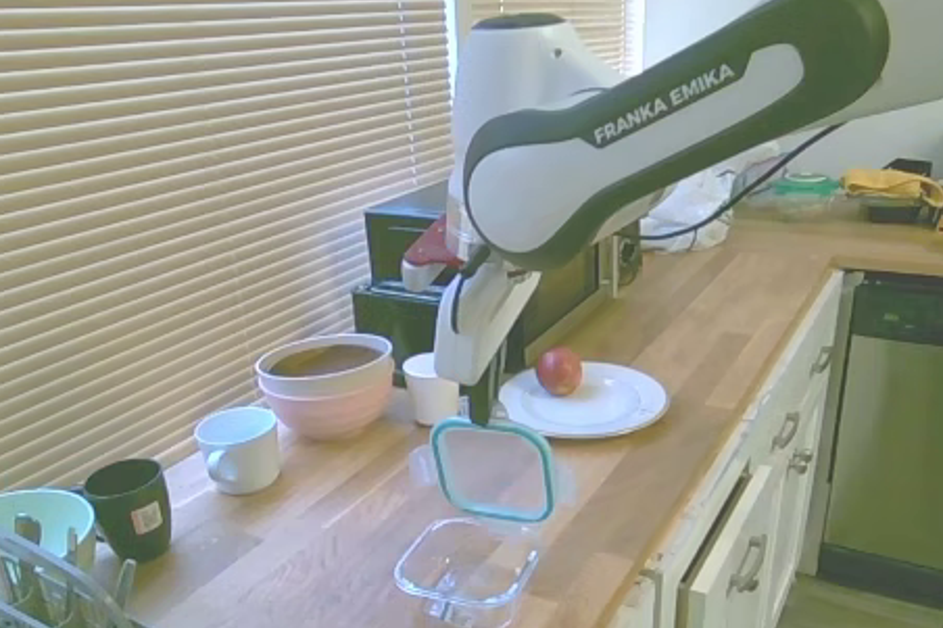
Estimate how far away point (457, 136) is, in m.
0.606
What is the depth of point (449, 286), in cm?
62.6
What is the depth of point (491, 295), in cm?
63.2
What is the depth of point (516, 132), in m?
0.486
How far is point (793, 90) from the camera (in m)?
0.402
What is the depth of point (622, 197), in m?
0.467
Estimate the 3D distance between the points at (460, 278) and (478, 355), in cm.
6.7
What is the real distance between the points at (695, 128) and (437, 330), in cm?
26.0
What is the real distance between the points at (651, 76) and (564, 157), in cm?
6.4
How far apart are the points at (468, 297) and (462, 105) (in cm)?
13.7
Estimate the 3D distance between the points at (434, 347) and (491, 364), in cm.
9.9
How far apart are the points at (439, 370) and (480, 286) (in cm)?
7.3
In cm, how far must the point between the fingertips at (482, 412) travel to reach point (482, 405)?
1.9
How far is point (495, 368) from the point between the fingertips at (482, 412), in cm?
6.0
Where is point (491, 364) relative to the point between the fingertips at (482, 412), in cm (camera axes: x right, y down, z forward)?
0.7, -4.2, -6.0
